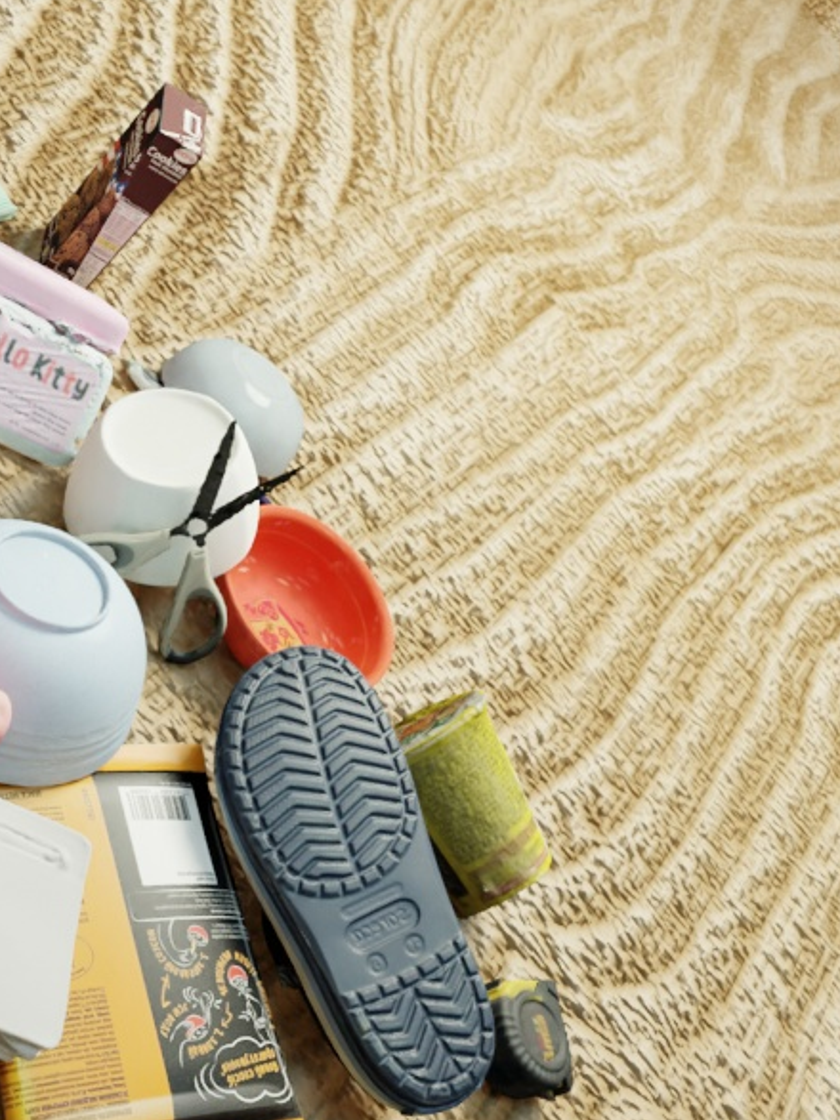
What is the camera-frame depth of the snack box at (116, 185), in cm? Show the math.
Opposite edges: (199, 102), (55, 272)
True size across the line of sight ≈ 14.0 cm
Apparent size = √((199 - 55)² + (272 - 102)²) = 223 px
Focal length ≈ 1750 px
Depth = focal length × true size / apparent size = 1750 × 14.0 / 223 = 109.9 cm
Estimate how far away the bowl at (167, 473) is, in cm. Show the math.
Opposite edges: (160, 387), (160, 588)
True size across the line of sight ≈ 11.6 cm
Apparent size = 588 - 387 = 201 px
Depth = focal length × true size / apparent size = 1750 × 11.6 / 201 = 101.0 cm
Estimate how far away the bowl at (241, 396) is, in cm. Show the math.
Opposite edges: (177, 351), (295, 461)
True size across the line of sight ≈ 10.4 cm
Apparent size = √((295 - 177)² + (461 - 351)²) = 161 px
Depth = focal length × true size / apparent size = 1750 × 10.4 / 161 = 113.0 cm
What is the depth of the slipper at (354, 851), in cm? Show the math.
Opposite edges: (265, 656), (437, 1112)
True size across the line of sight ≈ 26.0 cm
Apparent size = √((437 - 265)² + (1112 - 656)²) = 487 px
Depth = focal length × true size / apparent size = 1750 × 26.0 / 487 = 93.4 cm
